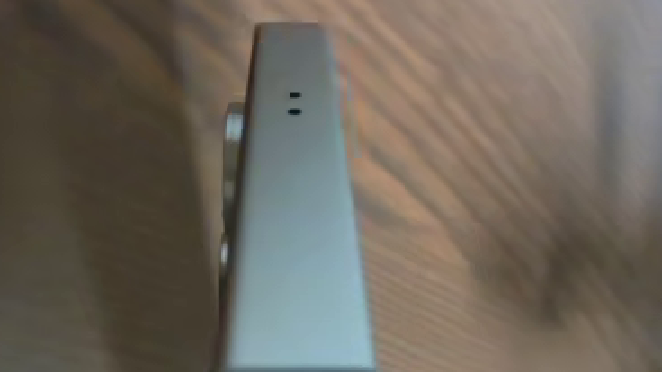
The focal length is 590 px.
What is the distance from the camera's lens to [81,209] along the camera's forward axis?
0.158 meters

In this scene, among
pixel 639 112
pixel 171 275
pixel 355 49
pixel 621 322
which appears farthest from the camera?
pixel 621 322

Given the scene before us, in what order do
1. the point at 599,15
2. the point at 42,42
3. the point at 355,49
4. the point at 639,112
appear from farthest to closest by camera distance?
the point at 639,112
the point at 599,15
the point at 355,49
the point at 42,42

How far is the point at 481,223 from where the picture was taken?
28.6 centimetres

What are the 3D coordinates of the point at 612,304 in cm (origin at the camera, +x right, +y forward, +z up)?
(18.9, 40.3, -8.0)

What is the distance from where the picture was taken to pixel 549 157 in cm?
32.0

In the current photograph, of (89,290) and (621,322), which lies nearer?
(89,290)

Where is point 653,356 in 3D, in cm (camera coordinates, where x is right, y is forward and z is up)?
(25.4, 47.3, -13.5)

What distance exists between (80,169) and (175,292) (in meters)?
0.049

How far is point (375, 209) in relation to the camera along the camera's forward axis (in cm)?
23.5

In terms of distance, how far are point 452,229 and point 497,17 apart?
9.9 cm

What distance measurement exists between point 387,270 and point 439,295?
0.041 meters

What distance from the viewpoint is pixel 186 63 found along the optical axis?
6.80 inches

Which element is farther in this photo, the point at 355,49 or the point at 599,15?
the point at 599,15

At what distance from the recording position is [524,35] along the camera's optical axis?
288mm

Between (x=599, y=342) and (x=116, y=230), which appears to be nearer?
(x=116, y=230)

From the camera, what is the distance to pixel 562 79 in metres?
0.318

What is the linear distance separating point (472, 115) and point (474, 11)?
0.045 metres

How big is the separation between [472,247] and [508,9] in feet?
0.368

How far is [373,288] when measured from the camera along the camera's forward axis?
0.790 feet

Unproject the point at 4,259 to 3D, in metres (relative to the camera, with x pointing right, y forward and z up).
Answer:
(-0.085, 0.146, -0.019)

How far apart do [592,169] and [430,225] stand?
14.8 cm

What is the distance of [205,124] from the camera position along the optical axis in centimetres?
18.0
